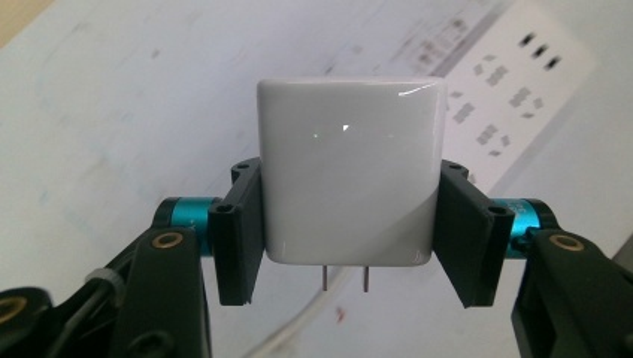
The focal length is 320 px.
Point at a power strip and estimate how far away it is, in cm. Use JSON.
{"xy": [515, 78], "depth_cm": 26.7}
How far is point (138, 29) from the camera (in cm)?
28.2
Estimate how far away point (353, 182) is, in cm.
8.8
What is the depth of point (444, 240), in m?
0.090
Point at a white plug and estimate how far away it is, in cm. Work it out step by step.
Pixel: (350, 130)
Endpoints: (351, 79), (351, 264)
Apparent size = 264 - 79 = 185 px
True size ~ 5.2 cm
Depth = focal length * true size / apparent size = 320 * 5.2 / 185 = 9.0 cm
